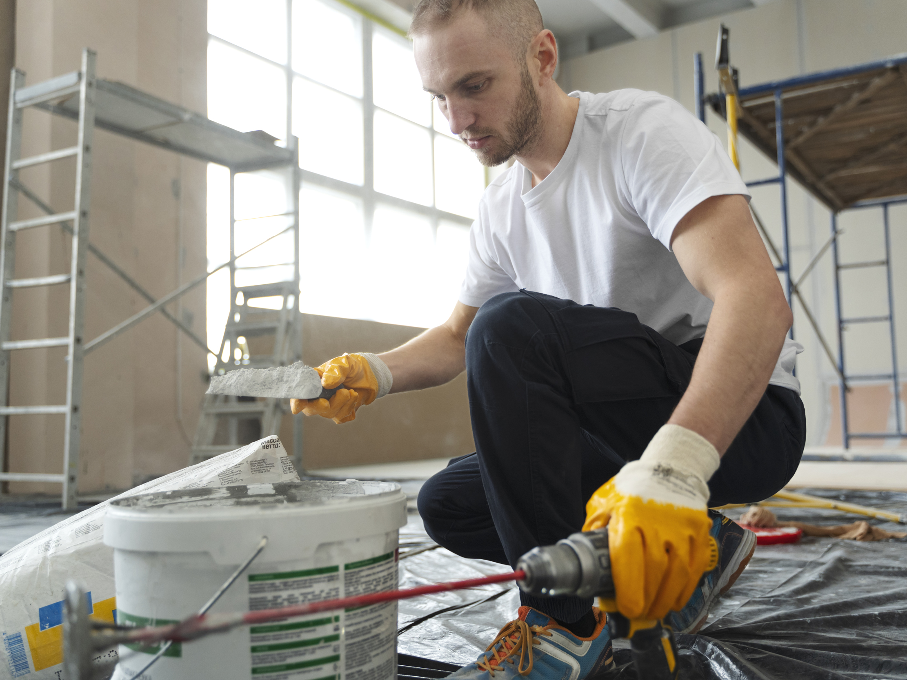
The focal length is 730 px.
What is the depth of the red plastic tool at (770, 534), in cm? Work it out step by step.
Opposite edges: (741, 527), (801, 531)
True span across the line of sight ≈ 15.8 cm
Apparent span = √((801 - 741)² + (531 - 527)²) = 60 px
Distance = focal length × true span / apparent span = 730 × 15.8 / 60 = 192.2 cm
